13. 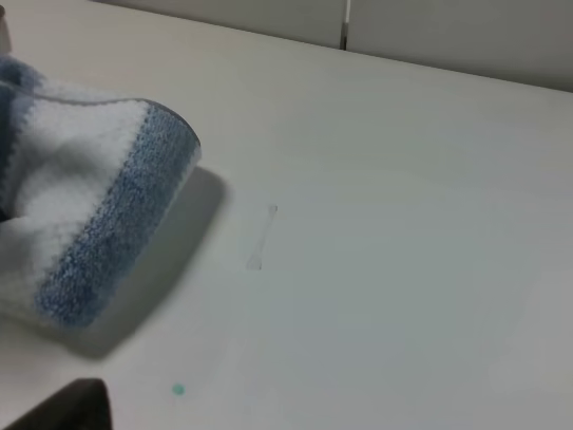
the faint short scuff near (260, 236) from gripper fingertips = 37.3 cm
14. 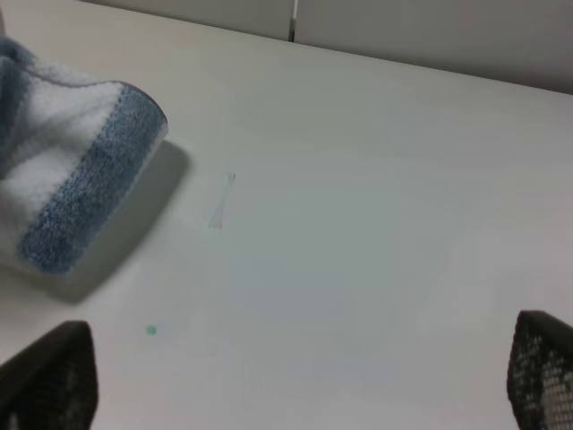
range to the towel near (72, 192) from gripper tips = 32.2 cm
